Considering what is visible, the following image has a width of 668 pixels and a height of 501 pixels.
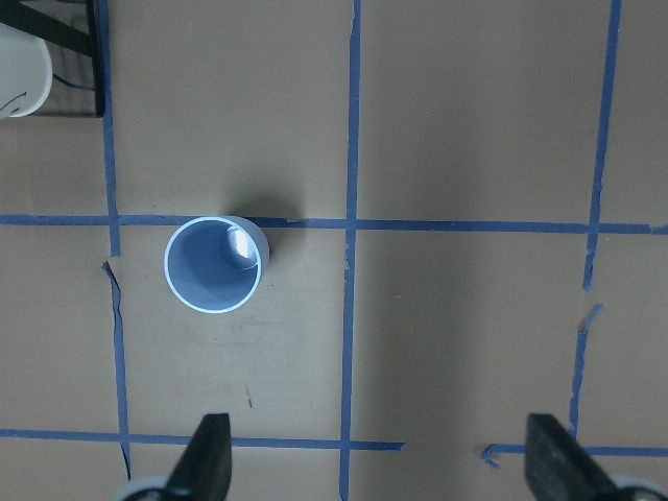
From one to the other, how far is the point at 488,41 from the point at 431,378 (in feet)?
1.11

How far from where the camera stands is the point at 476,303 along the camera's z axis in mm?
494

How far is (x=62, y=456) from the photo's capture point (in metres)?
0.53

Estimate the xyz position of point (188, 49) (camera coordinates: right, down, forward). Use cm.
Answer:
(-14.4, -19.2, 46.2)

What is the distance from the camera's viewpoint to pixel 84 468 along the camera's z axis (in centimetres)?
53.2

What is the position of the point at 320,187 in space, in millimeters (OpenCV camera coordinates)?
(-18, -62, 480)

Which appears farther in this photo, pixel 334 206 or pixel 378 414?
pixel 378 414

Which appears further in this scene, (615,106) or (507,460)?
(507,460)

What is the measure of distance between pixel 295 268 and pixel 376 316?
0.317 feet

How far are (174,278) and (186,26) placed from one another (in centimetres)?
24.4

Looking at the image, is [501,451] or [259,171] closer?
[259,171]

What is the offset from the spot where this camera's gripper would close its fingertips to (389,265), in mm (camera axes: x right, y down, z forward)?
(40, -42, 329)

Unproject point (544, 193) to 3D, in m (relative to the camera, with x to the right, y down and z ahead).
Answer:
(0.202, -0.055, 0.475)

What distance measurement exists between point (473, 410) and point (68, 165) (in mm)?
486

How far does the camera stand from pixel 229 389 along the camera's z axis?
0.51 m

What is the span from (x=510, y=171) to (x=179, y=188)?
32.9 cm

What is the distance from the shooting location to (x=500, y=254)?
19.11 inches

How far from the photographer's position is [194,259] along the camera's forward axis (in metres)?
0.44

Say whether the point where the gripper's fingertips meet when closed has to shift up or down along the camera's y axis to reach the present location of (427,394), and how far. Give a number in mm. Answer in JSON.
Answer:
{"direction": "down", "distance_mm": 94}

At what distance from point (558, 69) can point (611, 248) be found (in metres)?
0.18

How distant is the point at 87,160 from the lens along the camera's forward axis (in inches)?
18.92

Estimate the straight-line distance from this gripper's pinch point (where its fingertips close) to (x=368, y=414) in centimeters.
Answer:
37.4

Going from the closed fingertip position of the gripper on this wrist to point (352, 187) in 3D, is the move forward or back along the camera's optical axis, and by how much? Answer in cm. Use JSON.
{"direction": "forward", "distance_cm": 31.8}

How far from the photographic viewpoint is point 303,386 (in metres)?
0.51

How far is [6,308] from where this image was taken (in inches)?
19.93
